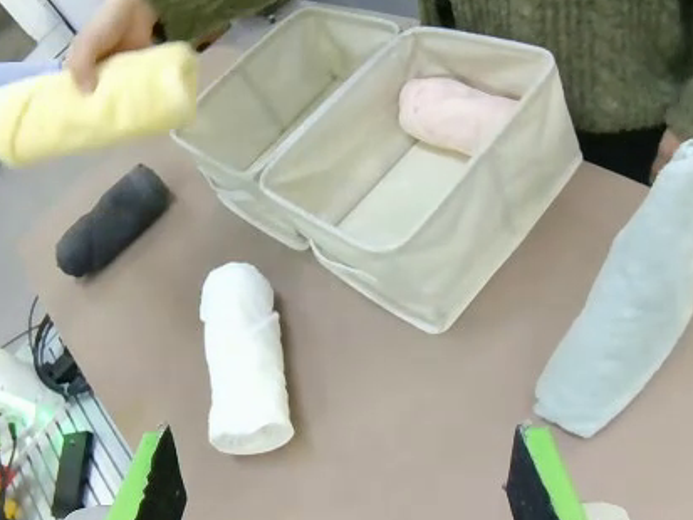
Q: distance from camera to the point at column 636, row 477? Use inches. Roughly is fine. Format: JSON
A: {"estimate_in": 18}
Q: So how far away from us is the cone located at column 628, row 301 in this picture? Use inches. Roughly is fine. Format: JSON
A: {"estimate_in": 17}
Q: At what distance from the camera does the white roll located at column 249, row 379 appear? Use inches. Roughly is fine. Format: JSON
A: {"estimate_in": 23}
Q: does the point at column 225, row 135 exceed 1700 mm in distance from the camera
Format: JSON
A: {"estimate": false}
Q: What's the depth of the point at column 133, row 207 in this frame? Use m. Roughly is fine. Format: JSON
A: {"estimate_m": 0.89}
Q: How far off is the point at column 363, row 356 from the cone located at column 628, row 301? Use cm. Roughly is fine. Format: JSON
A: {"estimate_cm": 29}
